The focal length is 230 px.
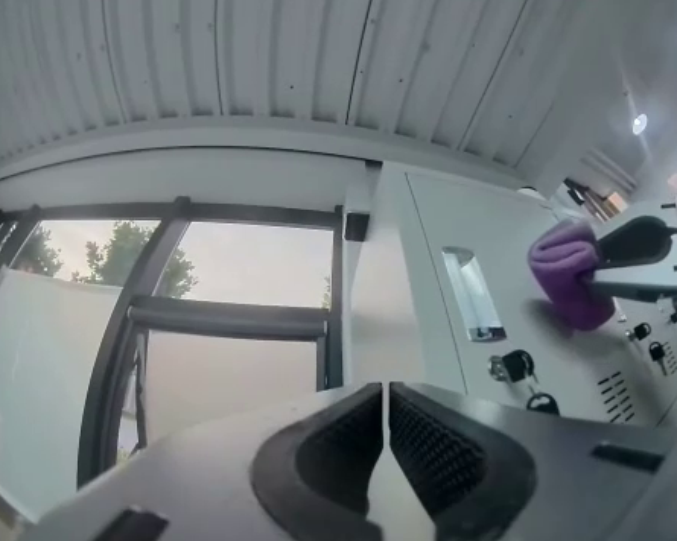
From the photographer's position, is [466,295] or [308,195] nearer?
[466,295]

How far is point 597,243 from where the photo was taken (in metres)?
0.122

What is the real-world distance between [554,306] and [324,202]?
4.075 ft

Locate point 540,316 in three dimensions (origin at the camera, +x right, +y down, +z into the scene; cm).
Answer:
(20.8, 5.1, 18.1)

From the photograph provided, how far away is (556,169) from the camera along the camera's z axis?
3.150ft

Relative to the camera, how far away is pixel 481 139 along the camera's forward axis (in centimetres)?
114.8

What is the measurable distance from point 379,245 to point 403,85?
118.0cm

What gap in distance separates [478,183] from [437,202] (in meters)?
0.133

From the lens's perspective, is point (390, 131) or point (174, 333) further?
point (390, 131)

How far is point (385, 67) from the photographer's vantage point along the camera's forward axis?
0.921 meters

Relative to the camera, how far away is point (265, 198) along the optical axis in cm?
129.0

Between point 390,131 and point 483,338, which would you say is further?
point 390,131

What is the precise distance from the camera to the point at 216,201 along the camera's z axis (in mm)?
1297

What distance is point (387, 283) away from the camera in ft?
0.880

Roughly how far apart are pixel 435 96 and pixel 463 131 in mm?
288

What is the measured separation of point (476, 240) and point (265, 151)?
3.988 feet

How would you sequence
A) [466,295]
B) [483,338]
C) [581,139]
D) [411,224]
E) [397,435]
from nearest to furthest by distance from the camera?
[397,435] → [483,338] → [466,295] → [411,224] → [581,139]

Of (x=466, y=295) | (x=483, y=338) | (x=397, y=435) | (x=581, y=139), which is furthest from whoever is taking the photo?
(x=581, y=139)

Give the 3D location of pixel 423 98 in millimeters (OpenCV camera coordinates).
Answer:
(430, -956, 1020)

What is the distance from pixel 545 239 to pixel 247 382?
1025mm

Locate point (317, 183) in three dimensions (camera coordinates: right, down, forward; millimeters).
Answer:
(-124, -474, 1218)

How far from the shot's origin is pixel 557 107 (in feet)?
2.670

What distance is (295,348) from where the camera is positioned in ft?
3.097
